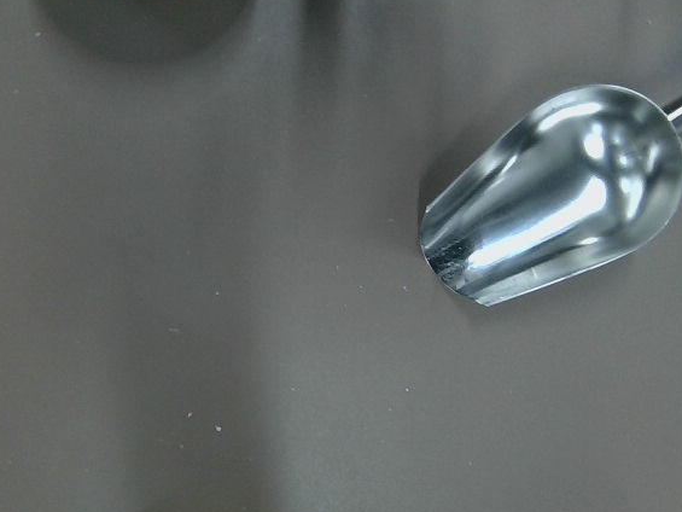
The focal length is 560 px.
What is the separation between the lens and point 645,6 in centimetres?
34.6

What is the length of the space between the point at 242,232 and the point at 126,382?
114 millimetres

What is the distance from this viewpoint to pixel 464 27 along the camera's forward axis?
342 millimetres

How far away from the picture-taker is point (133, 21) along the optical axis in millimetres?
334

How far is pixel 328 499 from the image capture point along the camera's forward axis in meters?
0.343

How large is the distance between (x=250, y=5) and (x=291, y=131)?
8.0 centimetres

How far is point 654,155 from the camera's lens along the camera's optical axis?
30.9 cm

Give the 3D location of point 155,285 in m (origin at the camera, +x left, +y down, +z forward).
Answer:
(0.112, 0.018, 0.336)

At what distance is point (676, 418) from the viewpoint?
35.1 cm

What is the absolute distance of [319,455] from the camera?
0.342 meters

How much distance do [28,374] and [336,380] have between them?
0.605ft

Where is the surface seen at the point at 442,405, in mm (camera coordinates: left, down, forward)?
(-62, 92, 345)

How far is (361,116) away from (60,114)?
18.0cm

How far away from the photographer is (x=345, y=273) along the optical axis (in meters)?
0.341

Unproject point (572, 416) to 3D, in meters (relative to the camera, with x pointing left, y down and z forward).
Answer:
(-0.144, 0.100, 0.348)

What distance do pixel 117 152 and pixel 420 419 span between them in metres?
0.245

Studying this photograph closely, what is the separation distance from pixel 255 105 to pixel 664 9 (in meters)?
0.262

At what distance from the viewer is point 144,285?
13.23 inches
